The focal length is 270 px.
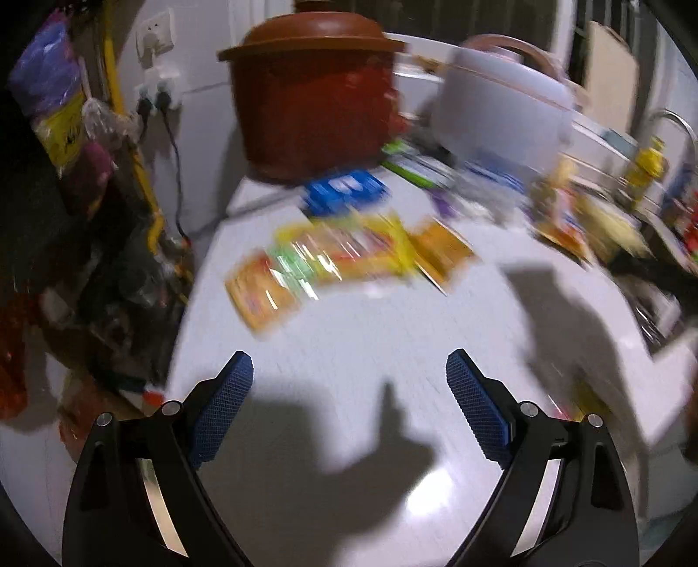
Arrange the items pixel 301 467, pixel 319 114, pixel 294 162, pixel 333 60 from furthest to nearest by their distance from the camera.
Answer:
pixel 294 162
pixel 319 114
pixel 333 60
pixel 301 467

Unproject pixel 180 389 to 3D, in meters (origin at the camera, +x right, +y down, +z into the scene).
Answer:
(-0.124, 0.078, 0.156)

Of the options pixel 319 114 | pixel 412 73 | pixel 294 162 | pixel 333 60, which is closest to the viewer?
pixel 333 60

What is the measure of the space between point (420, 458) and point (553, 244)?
1.016ft

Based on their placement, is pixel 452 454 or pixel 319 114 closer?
pixel 452 454

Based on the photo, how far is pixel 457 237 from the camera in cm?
24.2

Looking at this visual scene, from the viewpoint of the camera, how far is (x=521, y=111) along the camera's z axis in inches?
8.51

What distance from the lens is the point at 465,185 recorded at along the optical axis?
27.0 centimetres

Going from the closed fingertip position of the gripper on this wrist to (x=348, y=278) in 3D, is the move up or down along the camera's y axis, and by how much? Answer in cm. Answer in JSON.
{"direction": "up", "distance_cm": 3.8}

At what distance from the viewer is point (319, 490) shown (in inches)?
4.92

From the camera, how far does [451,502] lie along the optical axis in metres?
0.118

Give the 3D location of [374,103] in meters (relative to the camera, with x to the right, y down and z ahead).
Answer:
(0.025, -0.188, 0.232)

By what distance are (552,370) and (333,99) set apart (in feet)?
1.042

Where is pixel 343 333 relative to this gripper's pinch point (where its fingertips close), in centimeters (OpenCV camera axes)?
(-0.5, 0.2, 6.3)

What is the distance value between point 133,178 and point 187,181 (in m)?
0.134

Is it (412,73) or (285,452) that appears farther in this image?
(412,73)

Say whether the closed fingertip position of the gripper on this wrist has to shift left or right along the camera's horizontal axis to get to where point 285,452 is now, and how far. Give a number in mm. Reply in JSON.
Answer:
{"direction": "left", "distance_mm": 40}

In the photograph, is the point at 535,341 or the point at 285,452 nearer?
the point at 285,452

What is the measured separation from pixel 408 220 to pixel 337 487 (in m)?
0.253

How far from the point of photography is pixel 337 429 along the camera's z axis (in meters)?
0.151

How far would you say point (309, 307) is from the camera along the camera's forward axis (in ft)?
0.673

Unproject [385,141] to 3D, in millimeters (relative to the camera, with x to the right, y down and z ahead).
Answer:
(41, -165, 281)

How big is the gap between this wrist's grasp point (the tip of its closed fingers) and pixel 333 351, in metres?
0.056

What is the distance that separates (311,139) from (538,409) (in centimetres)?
28.4

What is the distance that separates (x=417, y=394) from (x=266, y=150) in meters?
0.285

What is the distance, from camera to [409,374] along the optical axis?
0.175m

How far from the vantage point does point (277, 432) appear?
0.481 feet
